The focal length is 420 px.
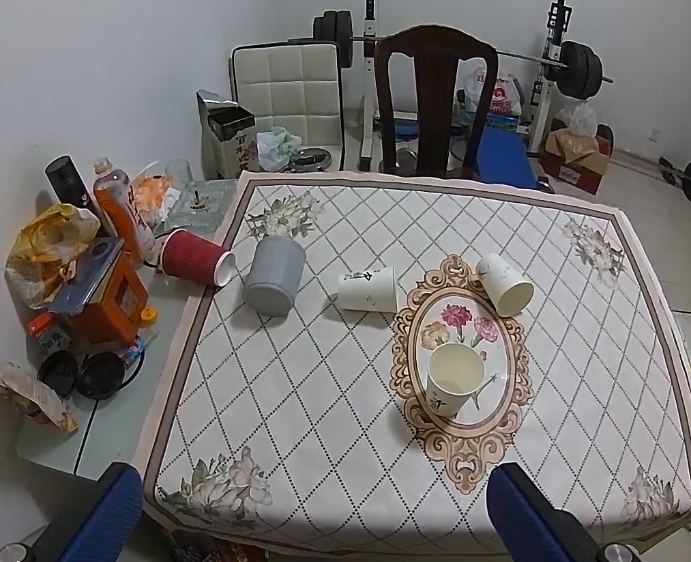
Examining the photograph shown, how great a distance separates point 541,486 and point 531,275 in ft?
1.246

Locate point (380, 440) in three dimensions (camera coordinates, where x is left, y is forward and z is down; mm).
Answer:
(-49, 516, 205)

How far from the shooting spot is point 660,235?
1929mm

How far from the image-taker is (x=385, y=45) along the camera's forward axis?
1211 millimetres

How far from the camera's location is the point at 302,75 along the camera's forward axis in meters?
1.421

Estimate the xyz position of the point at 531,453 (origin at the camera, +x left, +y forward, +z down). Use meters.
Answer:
(-0.260, 0.497, 0.224)

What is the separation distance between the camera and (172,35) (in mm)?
961

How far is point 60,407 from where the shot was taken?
0.510 metres

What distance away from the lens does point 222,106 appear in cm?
123.8

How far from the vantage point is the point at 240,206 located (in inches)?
33.34

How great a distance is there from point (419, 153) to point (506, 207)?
2.246ft

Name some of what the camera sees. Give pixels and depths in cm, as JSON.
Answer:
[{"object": "red cup", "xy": [195, 257], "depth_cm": 66.0}, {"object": "grey cup", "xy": [273, 284], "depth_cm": 60.6}, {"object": "cluttered side table", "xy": [118, 428], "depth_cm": 52.7}, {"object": "white paper cup", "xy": [454, 378], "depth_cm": 48.6}]

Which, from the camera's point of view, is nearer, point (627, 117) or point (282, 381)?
point (282, 381)

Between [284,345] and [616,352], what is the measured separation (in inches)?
21.96

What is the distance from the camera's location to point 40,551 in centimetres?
5.6

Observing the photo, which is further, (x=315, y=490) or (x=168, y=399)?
(x=168, y=399)

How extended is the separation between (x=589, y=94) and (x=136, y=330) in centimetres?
229.8

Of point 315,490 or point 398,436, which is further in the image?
point 398,436
